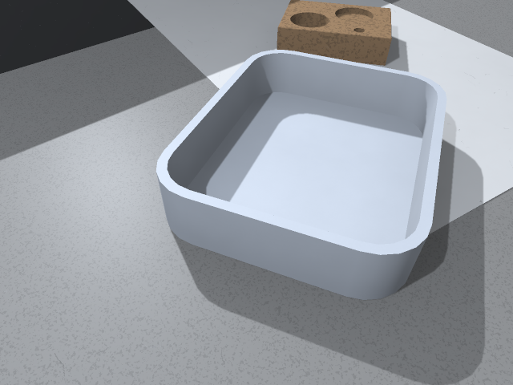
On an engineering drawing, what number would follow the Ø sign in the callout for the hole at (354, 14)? Around 4.1 cm
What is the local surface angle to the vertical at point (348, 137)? Around 90 deg
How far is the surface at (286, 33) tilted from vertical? Around 0 deg
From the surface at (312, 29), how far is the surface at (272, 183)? Around 20.7 cm
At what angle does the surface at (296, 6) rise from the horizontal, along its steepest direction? Around 0 deg
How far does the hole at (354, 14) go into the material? Around 0.6 cm
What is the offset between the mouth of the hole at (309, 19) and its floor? Around 1.2 cm
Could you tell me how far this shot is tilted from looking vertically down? Around 46 deg
